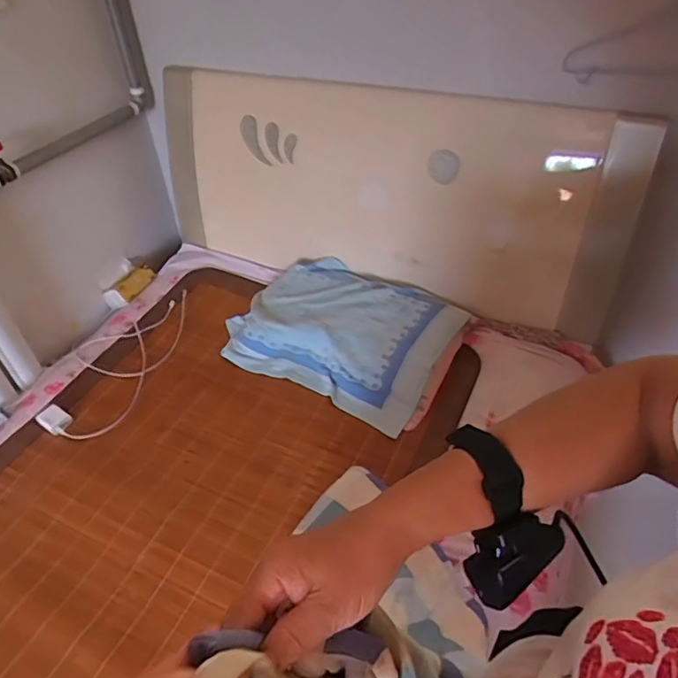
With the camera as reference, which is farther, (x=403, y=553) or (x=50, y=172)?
(x=50, y=172)

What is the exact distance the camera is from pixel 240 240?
5.075 ft

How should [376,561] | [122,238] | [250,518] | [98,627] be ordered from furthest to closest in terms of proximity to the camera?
1. [122,238]
2. [250,518]
3. [98,627]
4. [376,561]

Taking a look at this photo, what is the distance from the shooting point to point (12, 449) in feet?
3.75

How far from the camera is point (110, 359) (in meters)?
1.33

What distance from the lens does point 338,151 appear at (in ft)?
4.23

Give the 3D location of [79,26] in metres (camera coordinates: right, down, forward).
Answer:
(-0.632, -0.760, 1.318)

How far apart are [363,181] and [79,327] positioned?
0.87 meters

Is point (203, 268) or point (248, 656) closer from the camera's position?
point (248, 656)

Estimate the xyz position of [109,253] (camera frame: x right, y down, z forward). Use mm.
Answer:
(-653, -243, 1536)

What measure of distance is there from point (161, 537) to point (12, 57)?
1.18 meters

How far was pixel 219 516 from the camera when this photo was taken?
1.01 m

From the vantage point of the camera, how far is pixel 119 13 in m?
1.31

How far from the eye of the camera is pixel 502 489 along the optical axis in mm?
345

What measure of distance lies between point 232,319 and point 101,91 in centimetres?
68.6

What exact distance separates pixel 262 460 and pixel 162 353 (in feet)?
1.35

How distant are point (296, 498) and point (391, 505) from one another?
2.460ft

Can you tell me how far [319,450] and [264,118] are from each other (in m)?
0.82

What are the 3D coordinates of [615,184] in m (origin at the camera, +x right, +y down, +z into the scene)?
(0.598, -0.334, 1.155)

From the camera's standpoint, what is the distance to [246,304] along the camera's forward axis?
1432mm

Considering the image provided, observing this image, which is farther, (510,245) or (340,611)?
(510,245)

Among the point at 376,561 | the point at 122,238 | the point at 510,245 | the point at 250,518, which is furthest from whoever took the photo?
the point at 122,238

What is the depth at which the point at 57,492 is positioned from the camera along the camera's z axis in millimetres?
1085
